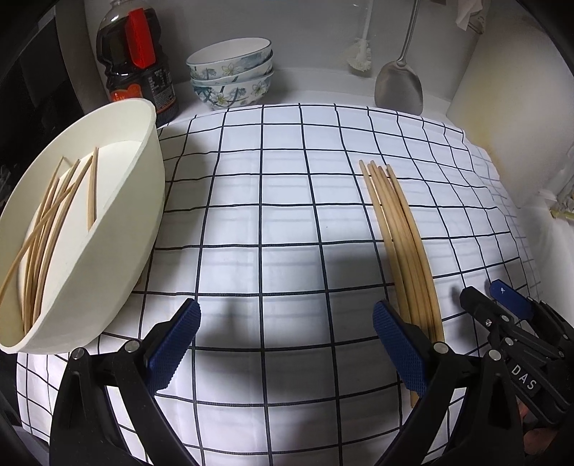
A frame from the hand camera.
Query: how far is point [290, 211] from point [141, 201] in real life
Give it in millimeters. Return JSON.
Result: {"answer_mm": 119}
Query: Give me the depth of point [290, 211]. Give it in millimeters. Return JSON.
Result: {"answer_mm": 187}
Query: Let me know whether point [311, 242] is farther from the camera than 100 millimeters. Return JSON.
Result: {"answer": true}
